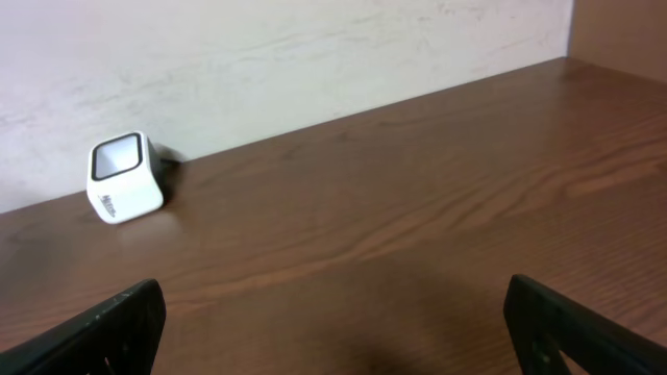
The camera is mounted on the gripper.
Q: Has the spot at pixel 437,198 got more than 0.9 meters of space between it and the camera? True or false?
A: false
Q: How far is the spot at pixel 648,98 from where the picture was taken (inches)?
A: 17.2 inches
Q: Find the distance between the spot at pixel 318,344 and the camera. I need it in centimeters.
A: 25.6 centimeters
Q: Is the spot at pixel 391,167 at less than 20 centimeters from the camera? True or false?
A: false
